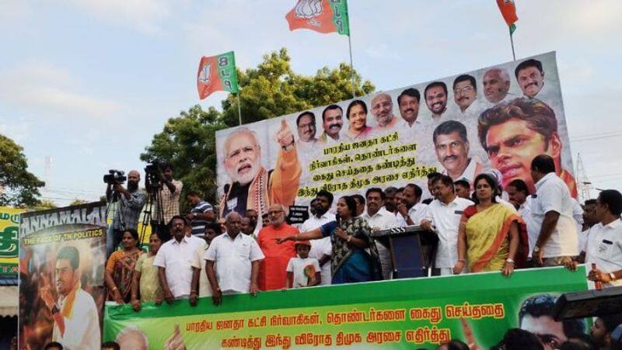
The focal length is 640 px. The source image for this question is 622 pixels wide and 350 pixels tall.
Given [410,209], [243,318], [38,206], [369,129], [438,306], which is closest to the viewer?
[438,306]

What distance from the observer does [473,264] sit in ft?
16.0

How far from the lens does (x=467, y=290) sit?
454 centimetres

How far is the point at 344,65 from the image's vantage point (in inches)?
775

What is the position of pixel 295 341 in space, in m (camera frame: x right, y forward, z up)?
(-0.13, 5.33, -1.39)

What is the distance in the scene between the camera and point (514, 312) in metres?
4.36

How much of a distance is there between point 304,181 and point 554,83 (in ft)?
11.6

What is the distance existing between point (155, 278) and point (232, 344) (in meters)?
1.30

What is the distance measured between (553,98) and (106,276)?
533 cm

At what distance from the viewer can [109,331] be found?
6.80 m

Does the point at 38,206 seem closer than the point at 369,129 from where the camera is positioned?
No

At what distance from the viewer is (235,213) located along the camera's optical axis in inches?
245

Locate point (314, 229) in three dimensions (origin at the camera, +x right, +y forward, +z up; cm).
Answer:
(3, 604, -51)

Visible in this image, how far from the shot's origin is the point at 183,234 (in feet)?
21.2

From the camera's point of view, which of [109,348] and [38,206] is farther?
[38,206]

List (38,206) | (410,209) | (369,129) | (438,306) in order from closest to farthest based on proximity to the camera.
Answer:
(438,306), (410,209), (369,129), (38,206)

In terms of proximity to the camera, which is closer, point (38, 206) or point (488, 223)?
point (488, 223)

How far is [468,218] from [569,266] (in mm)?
970

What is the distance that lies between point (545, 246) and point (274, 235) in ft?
8.69

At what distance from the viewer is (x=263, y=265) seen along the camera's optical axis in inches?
243

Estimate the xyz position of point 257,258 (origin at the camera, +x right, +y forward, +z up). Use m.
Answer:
(-0.50, 6.03, -0.78)

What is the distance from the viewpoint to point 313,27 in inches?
408

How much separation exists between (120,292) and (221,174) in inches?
126
